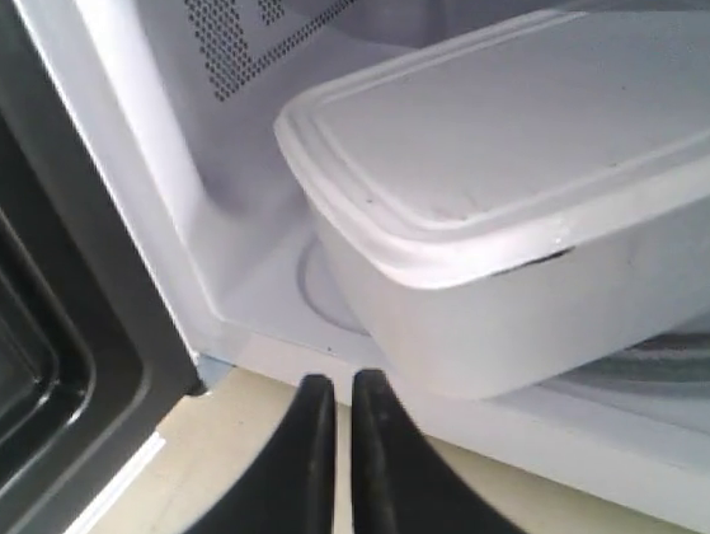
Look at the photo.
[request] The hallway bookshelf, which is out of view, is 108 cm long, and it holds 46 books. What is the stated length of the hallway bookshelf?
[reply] The hallway bookshelf is stated to be 108 cm long.
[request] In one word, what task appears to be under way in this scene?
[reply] Microwaving
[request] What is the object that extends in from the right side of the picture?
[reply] A white container with a lid
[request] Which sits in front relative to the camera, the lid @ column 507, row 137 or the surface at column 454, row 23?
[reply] lid @ column 507, row 137
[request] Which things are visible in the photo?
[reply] The photo shows an open microwave with a dark door, a white lidded container, part of a turntable, a pale surface, and two dark gripper fingers.
